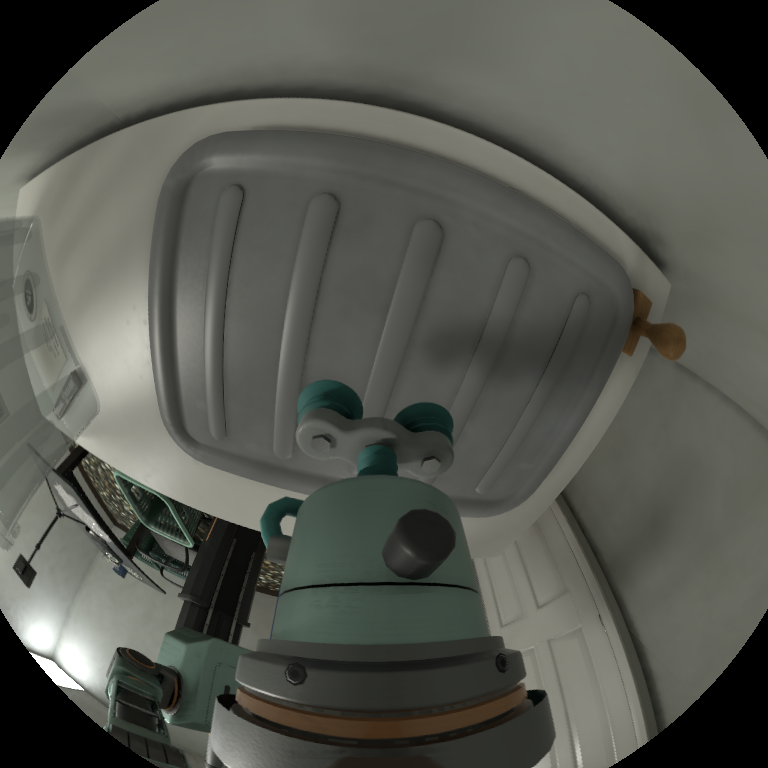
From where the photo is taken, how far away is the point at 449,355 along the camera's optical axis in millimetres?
179

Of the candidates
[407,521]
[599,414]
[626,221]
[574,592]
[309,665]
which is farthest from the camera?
[574,592]

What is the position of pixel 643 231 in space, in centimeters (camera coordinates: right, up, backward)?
(24.2, 14.2, -13.5)

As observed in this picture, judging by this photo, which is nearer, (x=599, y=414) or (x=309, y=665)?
(x=309, y=665)

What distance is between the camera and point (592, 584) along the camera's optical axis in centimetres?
62.9

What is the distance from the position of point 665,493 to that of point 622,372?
987mm

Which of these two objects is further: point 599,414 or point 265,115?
point 599,414

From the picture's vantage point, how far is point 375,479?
0.210ft

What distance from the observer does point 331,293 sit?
158mm

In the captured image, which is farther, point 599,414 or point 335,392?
point 599,414

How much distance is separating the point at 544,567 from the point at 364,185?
1.54 meters

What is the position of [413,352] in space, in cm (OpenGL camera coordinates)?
(2.0, 2.1, -17.7)

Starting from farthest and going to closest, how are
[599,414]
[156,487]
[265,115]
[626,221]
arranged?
[156,487]
[599,414]
[626,221]
[265,115]

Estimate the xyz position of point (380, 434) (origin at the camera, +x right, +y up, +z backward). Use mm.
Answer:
(-1, -20, -106)

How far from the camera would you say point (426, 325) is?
0.554 feet

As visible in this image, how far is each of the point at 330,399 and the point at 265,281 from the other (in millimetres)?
97

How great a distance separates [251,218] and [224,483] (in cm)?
28.2

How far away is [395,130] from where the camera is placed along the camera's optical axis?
0.12 m

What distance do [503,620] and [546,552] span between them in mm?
532

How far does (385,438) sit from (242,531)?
37.10 inches

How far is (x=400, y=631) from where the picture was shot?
31 millimetres

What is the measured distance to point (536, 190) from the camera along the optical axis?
139 mm

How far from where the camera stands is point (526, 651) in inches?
28.72
